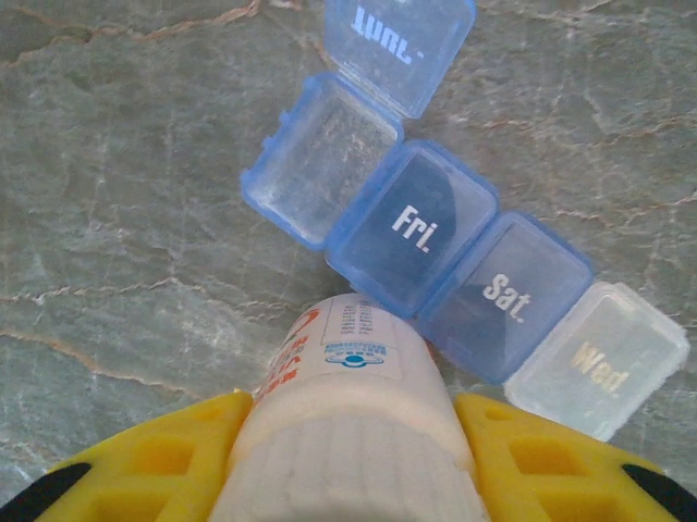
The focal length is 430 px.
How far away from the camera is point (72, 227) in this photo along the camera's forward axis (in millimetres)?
138

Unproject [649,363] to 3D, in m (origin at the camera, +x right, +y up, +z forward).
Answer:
(0.076, -0.027, 0.108)

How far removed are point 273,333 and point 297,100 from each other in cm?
7.2

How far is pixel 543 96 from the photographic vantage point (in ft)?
0.39

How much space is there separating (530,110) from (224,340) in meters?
0.12

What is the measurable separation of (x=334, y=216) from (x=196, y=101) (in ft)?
0.19

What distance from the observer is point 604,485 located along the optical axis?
0.06 metres

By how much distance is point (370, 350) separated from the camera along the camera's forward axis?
0.275 ft

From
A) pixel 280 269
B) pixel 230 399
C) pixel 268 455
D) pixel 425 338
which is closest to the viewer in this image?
pixel 268 455

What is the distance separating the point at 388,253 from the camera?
0.11 m

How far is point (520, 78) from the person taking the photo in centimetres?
11.8

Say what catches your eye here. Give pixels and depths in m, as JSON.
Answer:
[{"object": "pill box", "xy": [419, 234], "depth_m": 0.106}]

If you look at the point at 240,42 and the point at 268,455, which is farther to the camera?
the point at 240,42

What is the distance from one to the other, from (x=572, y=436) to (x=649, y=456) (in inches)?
3.31

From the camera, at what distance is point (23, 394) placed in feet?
0.49

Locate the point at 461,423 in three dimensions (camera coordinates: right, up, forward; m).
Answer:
(0.020, -0.031, 0.078)

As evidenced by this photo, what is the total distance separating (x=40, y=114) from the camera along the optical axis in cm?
13.4
